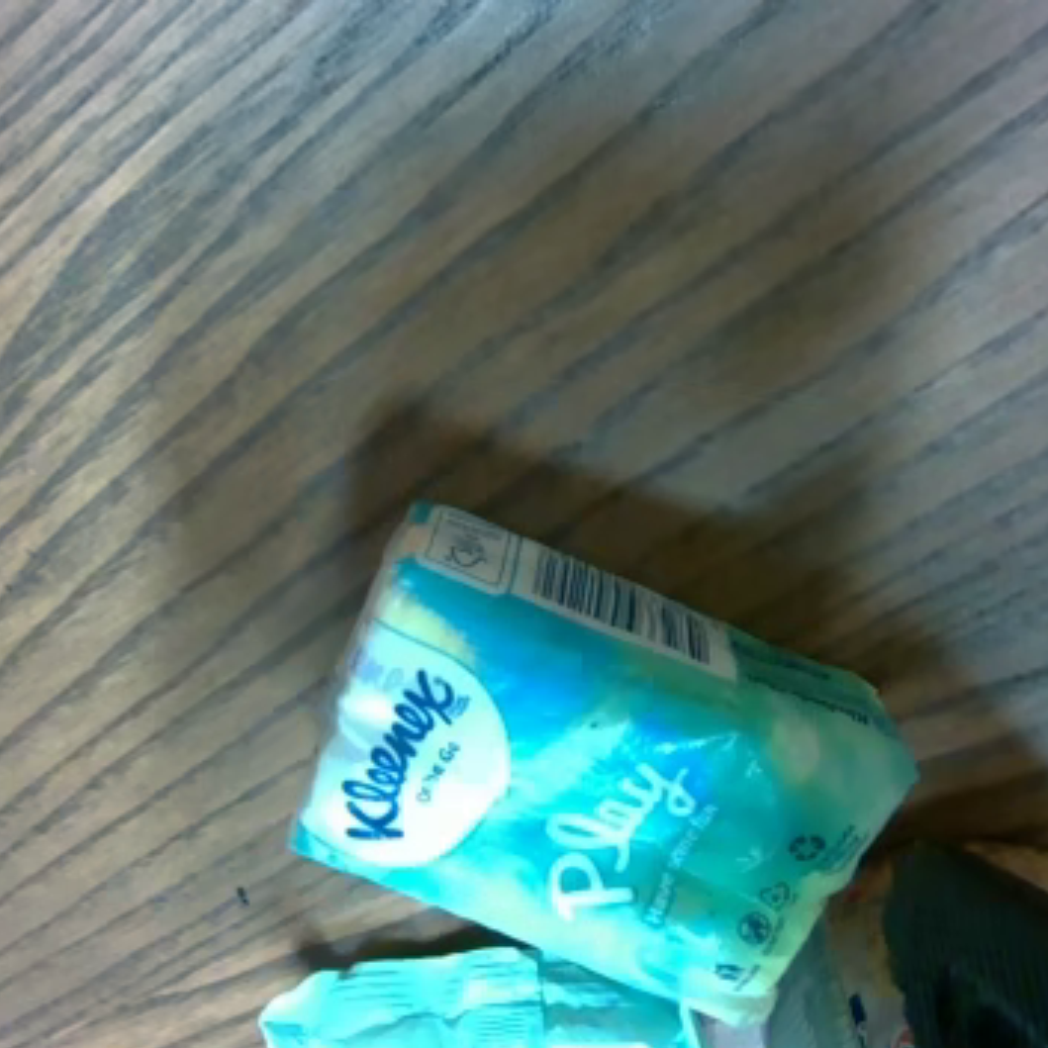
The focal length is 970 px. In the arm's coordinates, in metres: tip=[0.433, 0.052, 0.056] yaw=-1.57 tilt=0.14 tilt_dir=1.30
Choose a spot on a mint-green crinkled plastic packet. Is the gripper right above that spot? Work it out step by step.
Mint-green crinkled plastic packet: pixel (607, 776)
Going straight down, the gripper lands at: (465, 697)
Offset right in the image ~ 0.019 m
Offset up in the image ~ -0.010 m
Image right, in the arm's axes = (cos(yaw), sin(yaw)) = (cos(-1.57), sin(-1.57)) = (0.001, -1.000)
Image up, in the arm's axes = (-sin(yaw), cos(yaw)) = (1.000, 0.001)
Move = offset right * image right + offset up * image up = 0.019 * (0.001, -1.000) + (-0.010) * (1.000, 0.001) = (-0.010, -0.019) m
Goal = tip + move = (0.433, 0.052) + (-0.010, -0.019) = (0.423, 0.033) m
Distance to move = sqrt((-0.010)**2 + (-0.019)**2) = 0.021 m
Lined up (within 0.02 m)? 0.021 >= 0.02, so no
